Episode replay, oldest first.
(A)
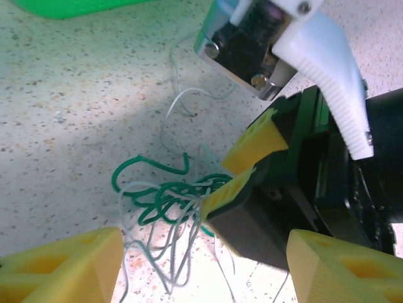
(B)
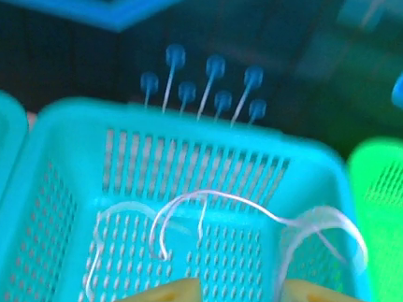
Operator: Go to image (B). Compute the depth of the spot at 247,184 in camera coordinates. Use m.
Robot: Roughly 0.357 m.
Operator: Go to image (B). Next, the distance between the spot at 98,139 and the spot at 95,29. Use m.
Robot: Roughly 0.093 m.
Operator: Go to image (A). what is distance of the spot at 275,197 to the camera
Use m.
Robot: Roughly 0.098 m.
